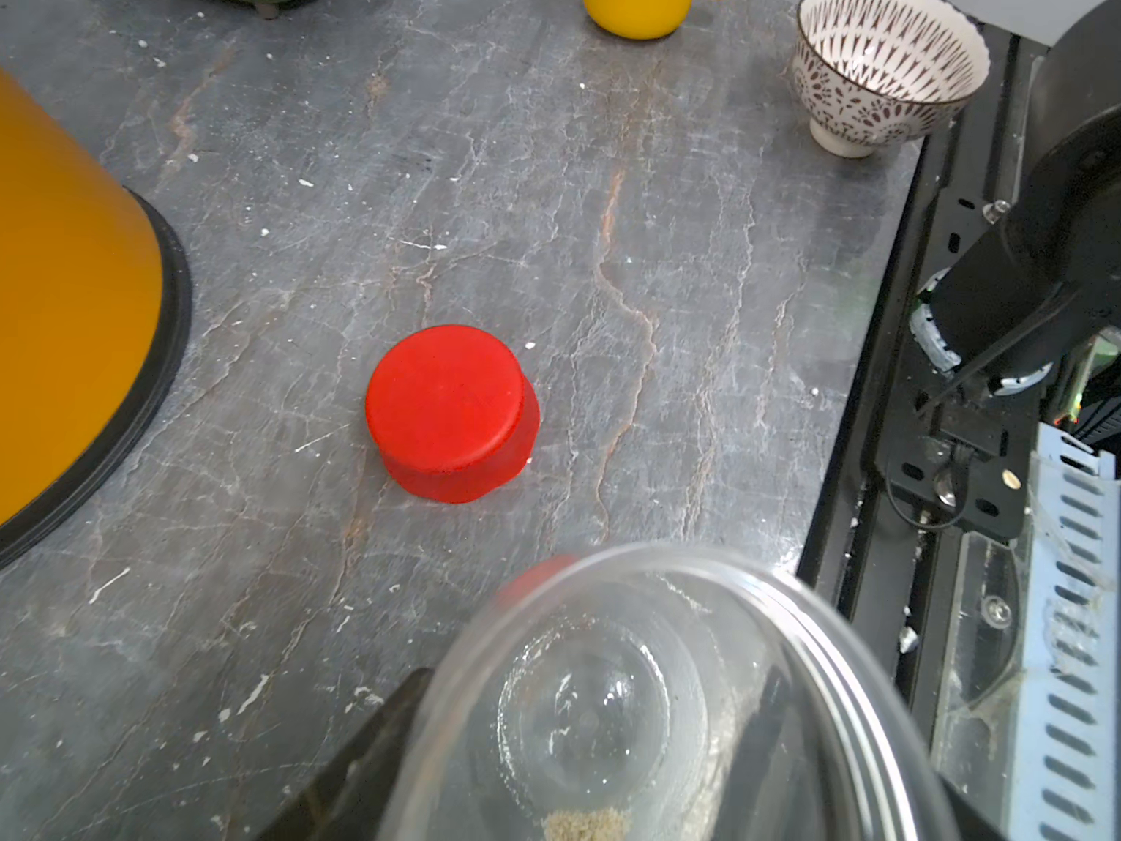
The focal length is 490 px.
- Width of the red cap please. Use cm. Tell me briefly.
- Edge to edge, the red cap spans 6.4 centimetres.
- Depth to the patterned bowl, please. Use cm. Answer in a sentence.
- Seen from the camera, the patterned bowl lies at a depth of 26.5 centimetres.
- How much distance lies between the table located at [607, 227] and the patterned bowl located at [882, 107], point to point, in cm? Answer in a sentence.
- Measured point to point, the table and the patterned bowl are 16.0 centimetres apart.
